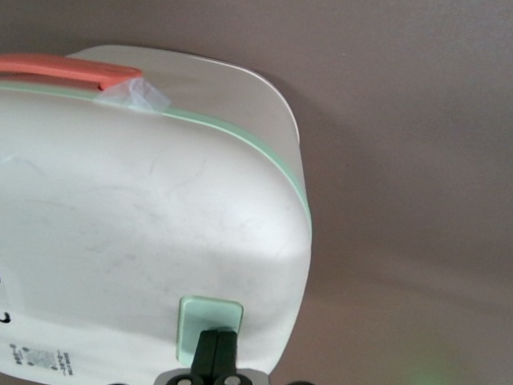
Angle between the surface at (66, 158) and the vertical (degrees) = 56
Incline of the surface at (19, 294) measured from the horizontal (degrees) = 1
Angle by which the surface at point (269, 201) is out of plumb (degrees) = 46
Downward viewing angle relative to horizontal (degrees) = 60
